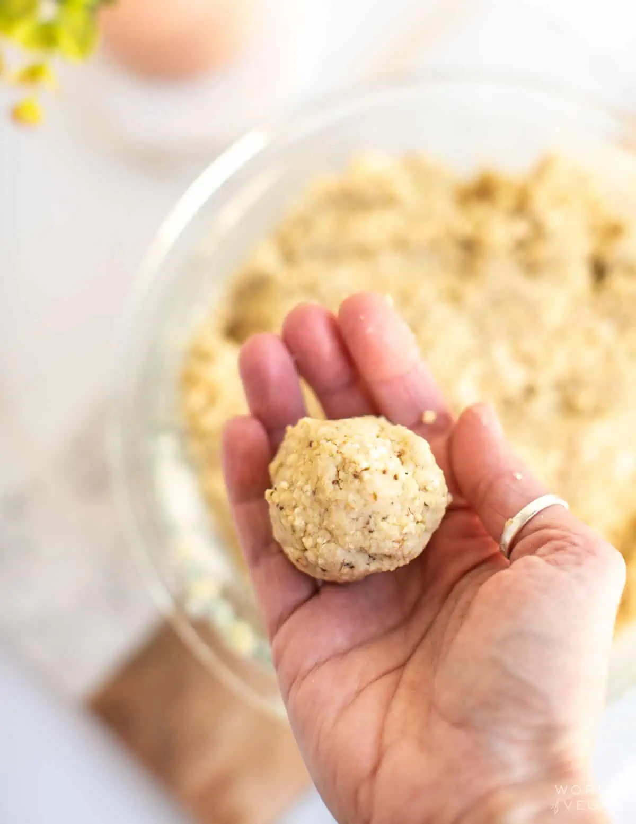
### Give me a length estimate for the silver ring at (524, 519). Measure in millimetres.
18 mm

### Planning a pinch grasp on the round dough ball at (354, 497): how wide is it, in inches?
2 in

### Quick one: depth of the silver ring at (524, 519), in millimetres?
298 mm

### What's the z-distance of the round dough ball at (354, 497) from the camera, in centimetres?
30 cm

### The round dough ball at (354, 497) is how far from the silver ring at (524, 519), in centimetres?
4 cm

